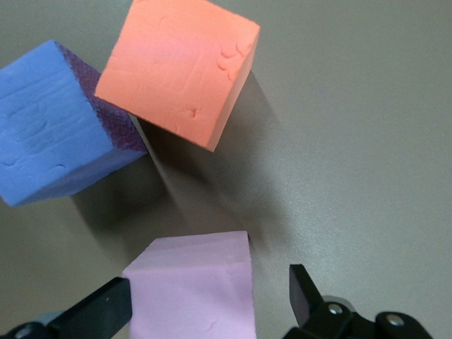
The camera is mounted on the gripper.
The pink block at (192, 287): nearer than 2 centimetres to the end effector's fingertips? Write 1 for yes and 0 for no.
0
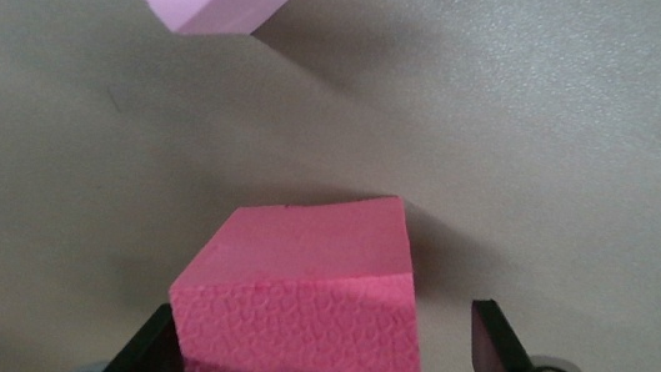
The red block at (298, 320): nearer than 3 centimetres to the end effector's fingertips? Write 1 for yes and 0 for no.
0
